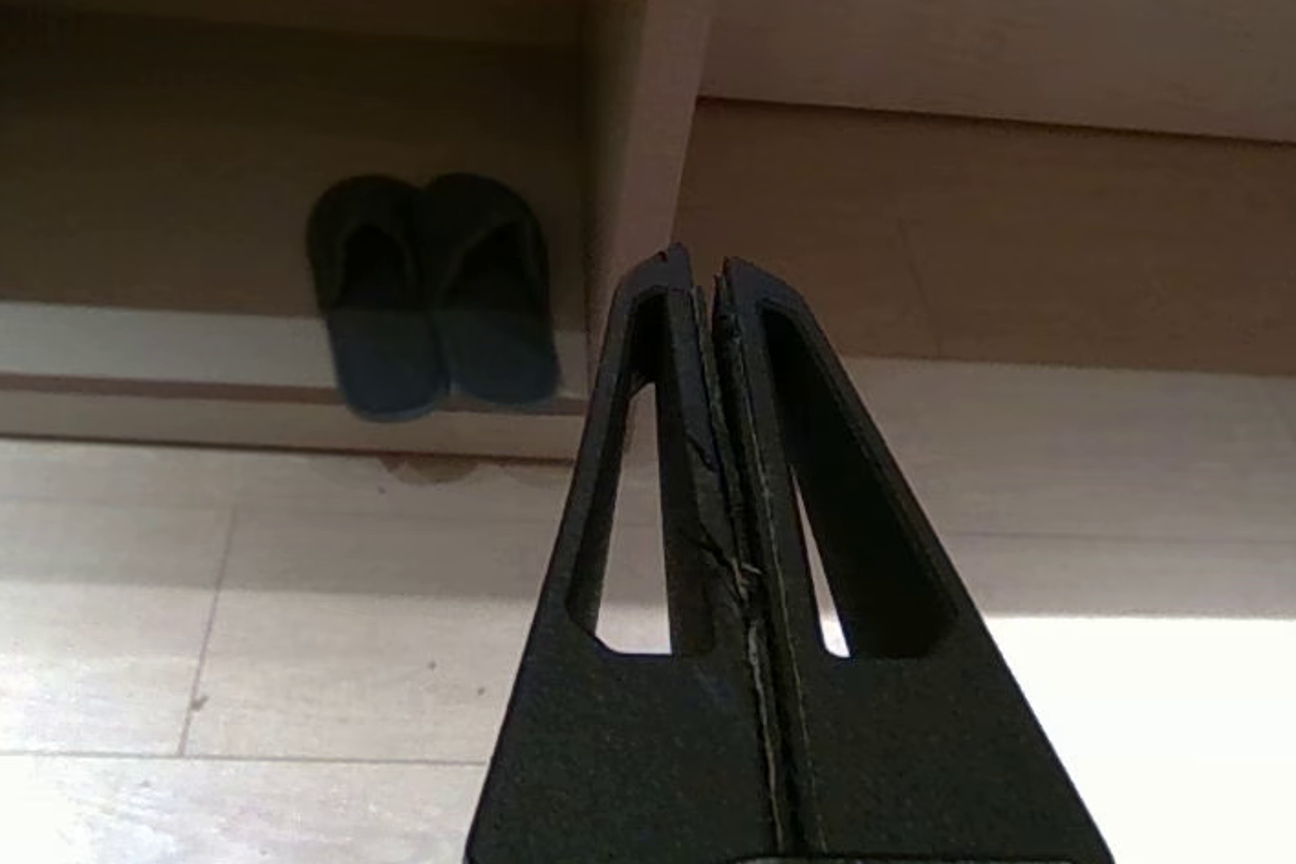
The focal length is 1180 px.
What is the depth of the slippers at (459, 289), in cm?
91.4
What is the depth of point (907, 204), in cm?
123.2
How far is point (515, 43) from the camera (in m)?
1.223
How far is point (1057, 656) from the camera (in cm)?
87.1
